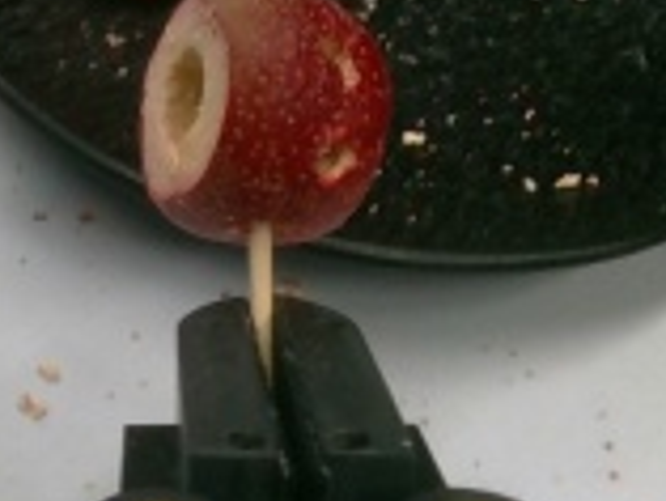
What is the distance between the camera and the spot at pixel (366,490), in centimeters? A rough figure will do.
That's 7 cm.
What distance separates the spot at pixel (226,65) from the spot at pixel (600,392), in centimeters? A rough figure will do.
It comes to 13 cm.
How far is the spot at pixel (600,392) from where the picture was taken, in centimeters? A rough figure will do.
It's roughly 19 cm from the lens.
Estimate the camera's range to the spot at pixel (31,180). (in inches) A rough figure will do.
About 7 in from the camera.
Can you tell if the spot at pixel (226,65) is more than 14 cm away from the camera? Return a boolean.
false
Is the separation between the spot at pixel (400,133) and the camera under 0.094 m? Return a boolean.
false
